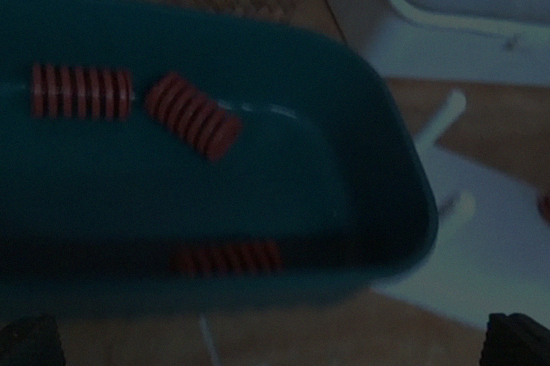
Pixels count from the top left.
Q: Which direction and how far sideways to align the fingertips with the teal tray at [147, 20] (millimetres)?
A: left 68
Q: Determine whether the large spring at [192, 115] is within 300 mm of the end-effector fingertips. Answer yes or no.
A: yes
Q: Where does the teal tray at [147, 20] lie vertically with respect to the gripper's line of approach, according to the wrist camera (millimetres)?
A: up 9
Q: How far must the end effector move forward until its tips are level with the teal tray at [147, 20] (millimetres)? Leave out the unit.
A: 224
